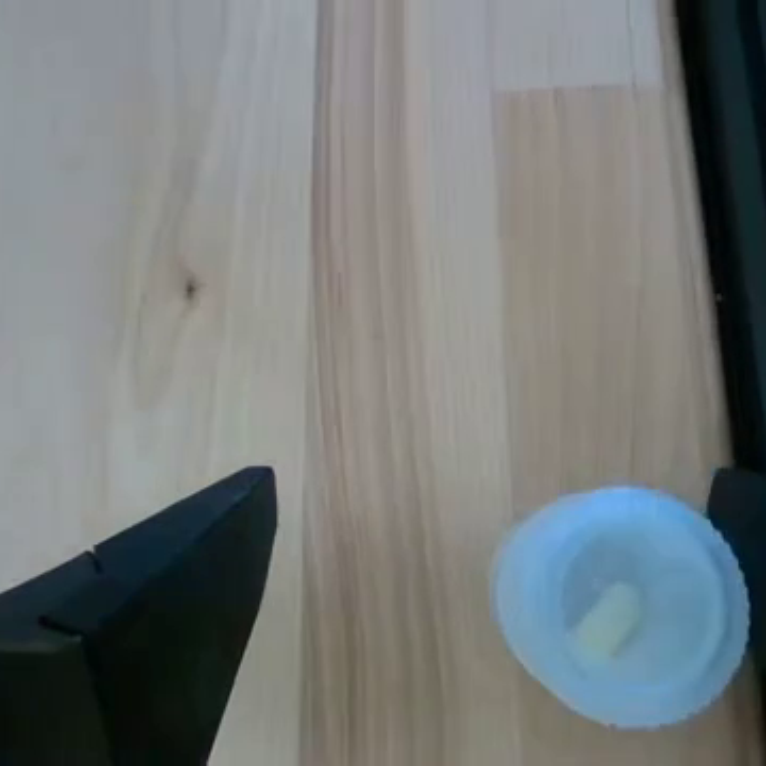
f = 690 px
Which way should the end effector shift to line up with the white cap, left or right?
right
